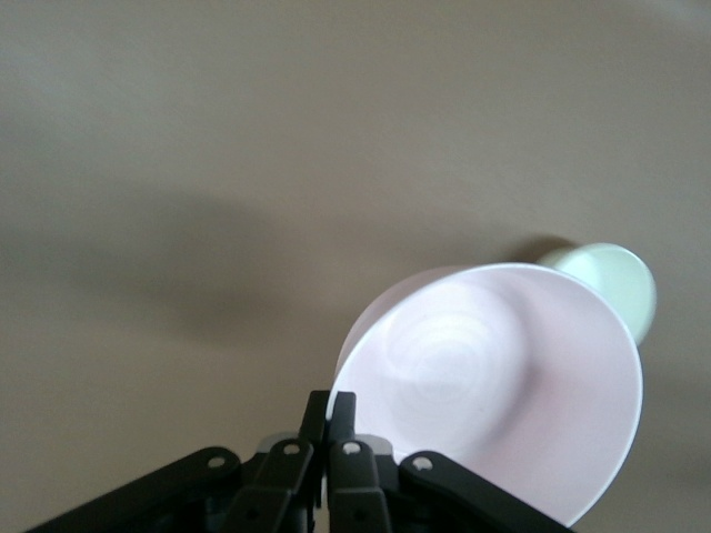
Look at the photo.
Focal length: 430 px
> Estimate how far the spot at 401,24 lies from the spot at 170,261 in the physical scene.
27.0 cm.
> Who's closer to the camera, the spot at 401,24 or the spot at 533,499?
The spot at 533,499.
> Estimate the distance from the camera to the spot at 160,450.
39.3 cm.
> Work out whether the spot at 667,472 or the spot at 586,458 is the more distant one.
The spot at 667,472.
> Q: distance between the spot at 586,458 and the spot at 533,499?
2.7 cm.
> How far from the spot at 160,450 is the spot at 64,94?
30.7 cm.
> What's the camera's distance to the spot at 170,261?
35.7 cm.
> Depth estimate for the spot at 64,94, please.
31.7 cm.
